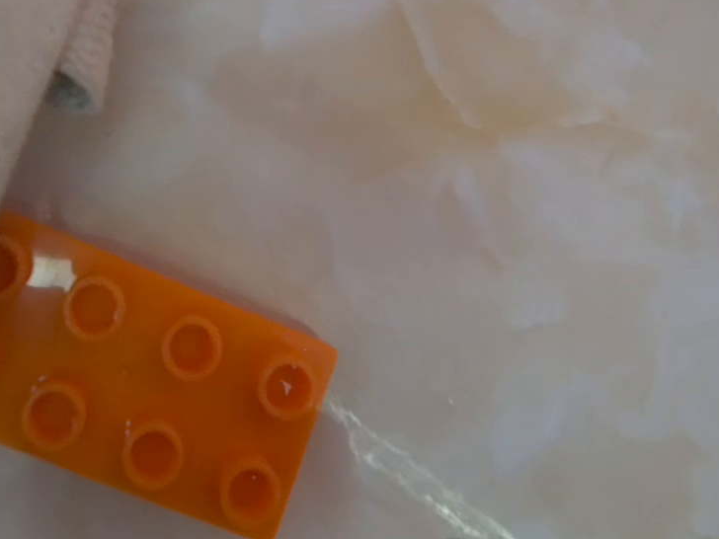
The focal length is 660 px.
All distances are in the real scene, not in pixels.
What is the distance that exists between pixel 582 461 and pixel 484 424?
20 mm

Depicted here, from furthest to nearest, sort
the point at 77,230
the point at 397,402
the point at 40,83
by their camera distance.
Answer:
the point at 397,402, the point at 77,230, the point at 40,83

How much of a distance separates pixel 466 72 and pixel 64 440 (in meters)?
0.09

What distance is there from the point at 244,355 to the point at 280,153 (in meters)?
0.03

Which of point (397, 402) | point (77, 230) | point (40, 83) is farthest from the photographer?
point (397, 402)

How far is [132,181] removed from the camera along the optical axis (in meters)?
0.11

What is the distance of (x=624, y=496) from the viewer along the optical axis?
143 millimetres

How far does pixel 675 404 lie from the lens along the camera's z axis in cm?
14.6

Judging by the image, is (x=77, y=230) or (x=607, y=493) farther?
(x=607, y=493)

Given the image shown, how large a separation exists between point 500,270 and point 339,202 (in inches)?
1.30

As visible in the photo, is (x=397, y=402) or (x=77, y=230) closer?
(x=77, y=230)

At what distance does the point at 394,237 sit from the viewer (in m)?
0.13

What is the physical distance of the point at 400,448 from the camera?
128 millimetres

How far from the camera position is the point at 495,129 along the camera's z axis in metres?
0.13

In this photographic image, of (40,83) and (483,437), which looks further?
(483,437)

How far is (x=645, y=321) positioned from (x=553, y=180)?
1.22 inches

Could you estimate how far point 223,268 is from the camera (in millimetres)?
116

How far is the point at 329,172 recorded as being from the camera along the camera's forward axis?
0.397ft

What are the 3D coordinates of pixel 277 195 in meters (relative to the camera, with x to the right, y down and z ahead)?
(-0.015, -0.013, 0.118)

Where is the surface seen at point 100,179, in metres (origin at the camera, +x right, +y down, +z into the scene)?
(-0.045, -0.015, 0.108)

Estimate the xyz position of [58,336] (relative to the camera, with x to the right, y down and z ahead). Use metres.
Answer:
(-0.048, 0.010, 0.099)

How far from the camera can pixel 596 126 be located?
0.14 meters

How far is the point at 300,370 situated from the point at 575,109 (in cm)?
7.2
